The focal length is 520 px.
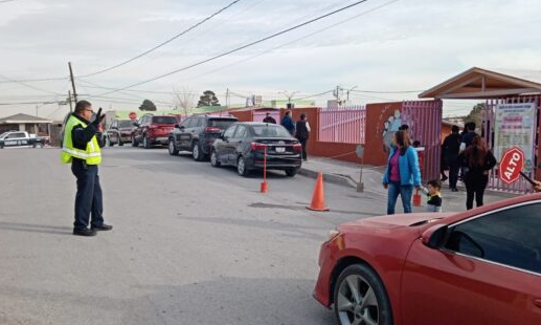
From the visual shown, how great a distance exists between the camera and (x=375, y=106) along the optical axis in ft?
56.7

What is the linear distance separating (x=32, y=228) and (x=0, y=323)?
372 centimetres

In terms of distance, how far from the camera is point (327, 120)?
67.1 ft

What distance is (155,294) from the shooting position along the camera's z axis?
16.6ft

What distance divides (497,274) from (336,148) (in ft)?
55.1

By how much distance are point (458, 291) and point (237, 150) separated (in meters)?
12.4

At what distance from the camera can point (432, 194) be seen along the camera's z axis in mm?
6927

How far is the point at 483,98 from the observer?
13.6 metres

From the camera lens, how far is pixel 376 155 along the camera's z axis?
17.3 meters

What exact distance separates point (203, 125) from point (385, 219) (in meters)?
15.2

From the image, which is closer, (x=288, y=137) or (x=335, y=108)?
(x=288, y=137)

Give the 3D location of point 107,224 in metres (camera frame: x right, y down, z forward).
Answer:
(-2.50, 0.95, 7.95)

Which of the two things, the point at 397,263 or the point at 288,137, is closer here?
the point at 397,263

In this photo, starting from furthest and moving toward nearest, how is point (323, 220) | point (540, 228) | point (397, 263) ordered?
point (323, 220)
point (397, 263)
point (540, 228)

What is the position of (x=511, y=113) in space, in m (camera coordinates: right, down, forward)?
(5.65, -1.14, 12.31)

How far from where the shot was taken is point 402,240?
369 centimetres

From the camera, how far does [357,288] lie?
4.02 metres

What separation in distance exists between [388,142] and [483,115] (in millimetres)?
2416

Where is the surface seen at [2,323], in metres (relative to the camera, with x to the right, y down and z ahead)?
(-2.22, 1.33, 4.28)

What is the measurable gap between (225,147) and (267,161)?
2236 millimetres

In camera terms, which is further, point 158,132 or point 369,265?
point 158,132

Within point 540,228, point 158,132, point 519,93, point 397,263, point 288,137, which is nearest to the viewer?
point 540,228

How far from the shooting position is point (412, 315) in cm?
348
